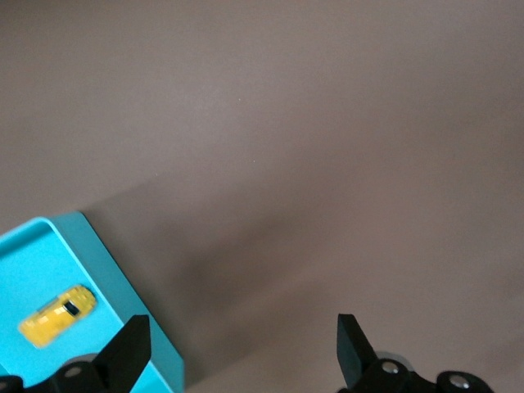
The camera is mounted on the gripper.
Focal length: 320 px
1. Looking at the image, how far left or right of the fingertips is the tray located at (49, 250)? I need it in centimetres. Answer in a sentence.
Seen from the wrist camera, the tray located at (49, 250) is offset from the fingertips by 30.9 cm left.
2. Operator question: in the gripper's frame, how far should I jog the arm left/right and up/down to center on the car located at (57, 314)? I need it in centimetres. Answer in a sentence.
Aligning the claw with the car located at (57, 314) in the gripper's frame takes 29.0 cm left and 12.9 cm down.
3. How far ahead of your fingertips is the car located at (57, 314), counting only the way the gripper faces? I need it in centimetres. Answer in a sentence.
The approach depth from the fingertips to the car located at (57, 314) is about 28.0 cm.
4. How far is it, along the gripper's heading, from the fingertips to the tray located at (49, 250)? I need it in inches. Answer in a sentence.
In the gripper's forward direction, the gap from the tips to the tray located at (49, 250) measures 11.8 in.
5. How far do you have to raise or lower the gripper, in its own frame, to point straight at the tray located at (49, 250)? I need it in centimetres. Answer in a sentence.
In the gripper frame, the vertical correction needed to align with the tray located at (49, 250) is 3.8 cm down.
